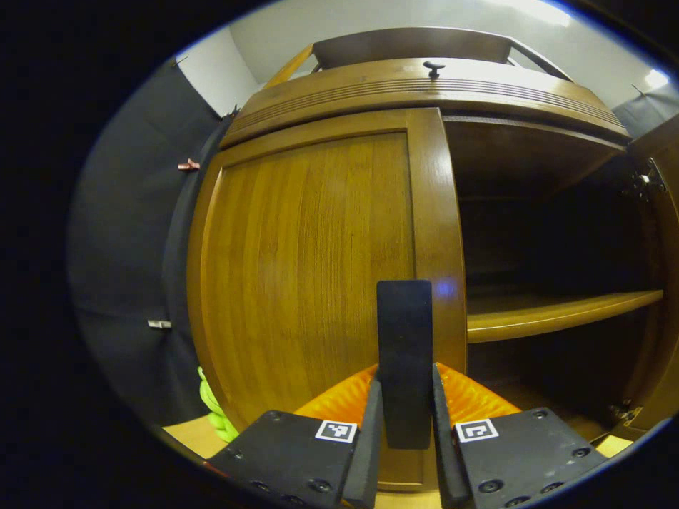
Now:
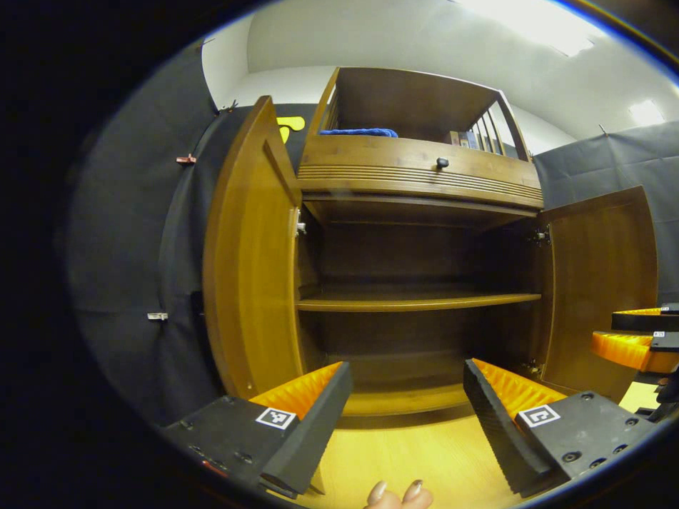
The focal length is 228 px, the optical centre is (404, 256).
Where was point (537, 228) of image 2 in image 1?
[634, 171]
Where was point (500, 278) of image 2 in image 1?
[585, 270]
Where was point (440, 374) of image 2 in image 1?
hidden
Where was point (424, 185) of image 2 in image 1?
[411, 94]
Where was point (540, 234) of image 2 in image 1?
[642, 178]
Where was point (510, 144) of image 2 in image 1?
hidden
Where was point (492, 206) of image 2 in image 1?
[554, 125]
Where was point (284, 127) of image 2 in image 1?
hidden
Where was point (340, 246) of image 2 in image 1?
hidden
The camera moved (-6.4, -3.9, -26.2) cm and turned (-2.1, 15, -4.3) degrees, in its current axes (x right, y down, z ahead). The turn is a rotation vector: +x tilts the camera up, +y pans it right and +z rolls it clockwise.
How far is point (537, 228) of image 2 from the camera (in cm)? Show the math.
Match in image 1: (634, 171)
Lens distortion: too large to triangulate
Depth by eye ≈ 49.4 cm
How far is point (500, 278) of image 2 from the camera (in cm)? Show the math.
Match in image 1: (585, 270)
Lens distortion: too large to triangulate
Depth by eye ≈ 67.2 cm
